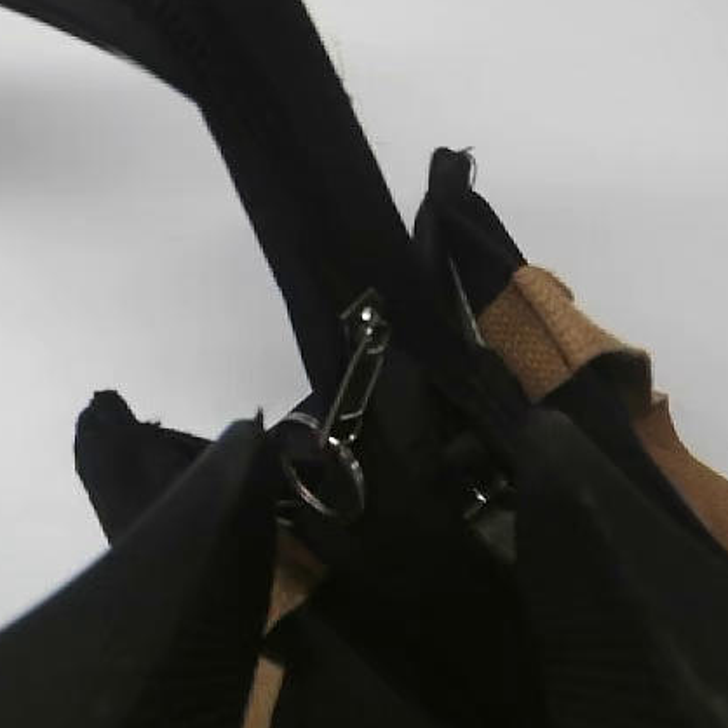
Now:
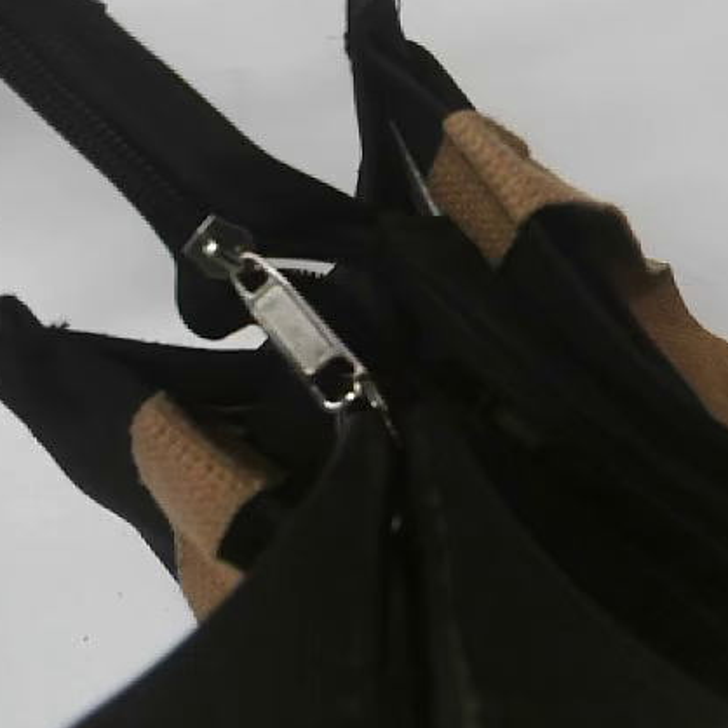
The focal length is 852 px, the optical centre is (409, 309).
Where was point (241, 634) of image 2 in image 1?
on the gripper
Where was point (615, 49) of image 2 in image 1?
[629, 206]
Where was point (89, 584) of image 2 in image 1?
hidden
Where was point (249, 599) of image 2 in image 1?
on the gripper
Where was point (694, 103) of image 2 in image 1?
[694, 265]
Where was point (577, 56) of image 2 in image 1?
[595, 206]
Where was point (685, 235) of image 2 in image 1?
[675, 384]
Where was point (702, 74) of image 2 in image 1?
[704, 240]
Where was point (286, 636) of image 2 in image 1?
on the gripper
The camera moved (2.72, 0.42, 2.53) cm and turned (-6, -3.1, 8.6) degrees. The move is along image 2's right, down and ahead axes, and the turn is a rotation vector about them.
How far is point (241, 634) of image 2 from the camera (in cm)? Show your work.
In image 1: it moves with the camera, so can't triangulate
Depth by eye ≈ 7.0 cm
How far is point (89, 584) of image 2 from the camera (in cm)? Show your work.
In image 1: hidden, so can't triangulate
Depth by eye ≈ 31.8 cm
